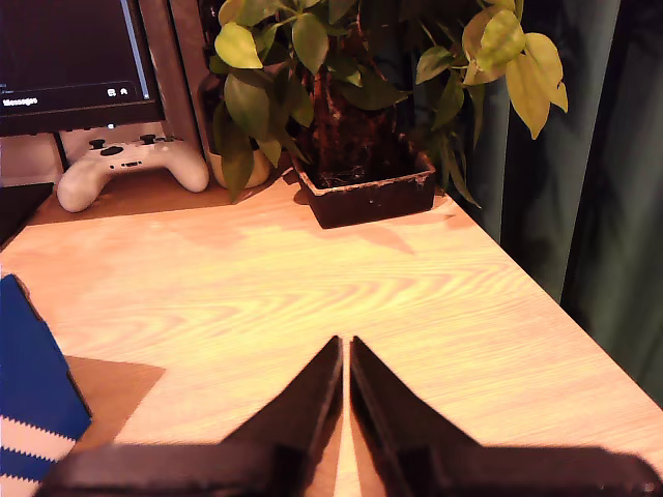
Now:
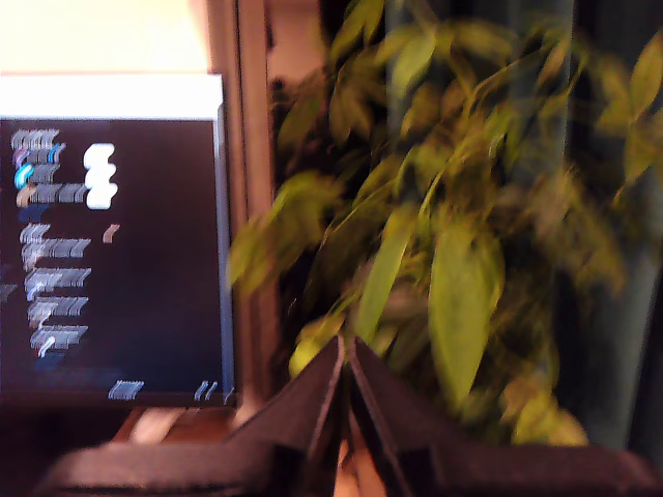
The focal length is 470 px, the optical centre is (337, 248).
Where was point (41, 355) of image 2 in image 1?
out of view
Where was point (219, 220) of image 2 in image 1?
out of view
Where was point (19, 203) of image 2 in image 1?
out of view
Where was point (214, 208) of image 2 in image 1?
out of view
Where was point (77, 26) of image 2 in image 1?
out of view
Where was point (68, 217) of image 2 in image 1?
out of view
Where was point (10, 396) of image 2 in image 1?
out of view
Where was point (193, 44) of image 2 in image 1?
out of view
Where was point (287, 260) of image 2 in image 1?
out of view
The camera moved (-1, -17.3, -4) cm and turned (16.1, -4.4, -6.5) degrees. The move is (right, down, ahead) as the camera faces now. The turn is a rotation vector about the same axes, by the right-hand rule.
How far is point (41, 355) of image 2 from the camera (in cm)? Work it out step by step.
Match in image 1: out of view, so can't triangulate
Depth ~ 46.8 cm
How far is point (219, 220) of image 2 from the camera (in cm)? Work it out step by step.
Match in image 1: out of view, so can't triangulate
Depth ~ 44.0 cm
